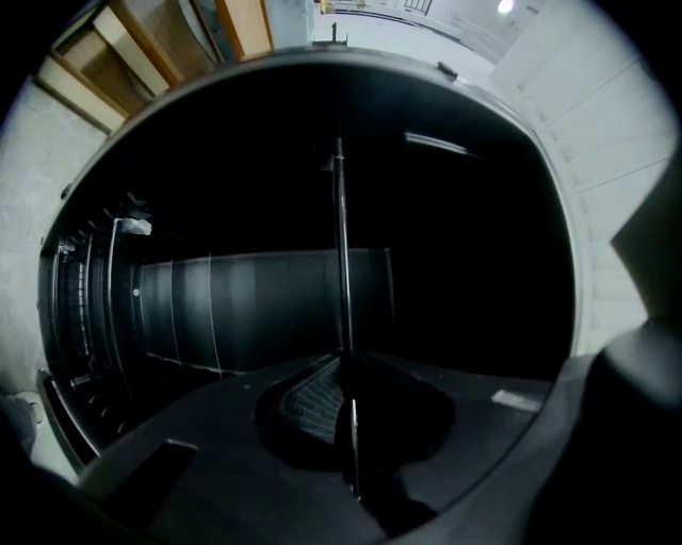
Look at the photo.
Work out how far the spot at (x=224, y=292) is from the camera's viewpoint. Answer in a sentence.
Along the camera's viewing axis, the spot at (x=224, y=292) is 307 mm out.

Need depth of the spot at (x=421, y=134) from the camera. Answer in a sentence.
The camera sees the spot at (x=421, y=134) at a depth of 82 mm.

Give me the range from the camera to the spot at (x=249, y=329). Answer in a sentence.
Relative to the camera, the spot at (x=249, y=329) sits at a depth of 305 mm.

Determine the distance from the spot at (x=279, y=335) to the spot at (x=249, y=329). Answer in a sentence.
From the spot at (x=279, y=335) to the spot at (x=249, y=329) it is 68 mm.

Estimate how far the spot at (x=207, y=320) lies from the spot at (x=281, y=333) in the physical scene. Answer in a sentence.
The 3D distance between the spot at (x=281, y=333) and the spot at (x=207, y=320) comes to 185 mm.

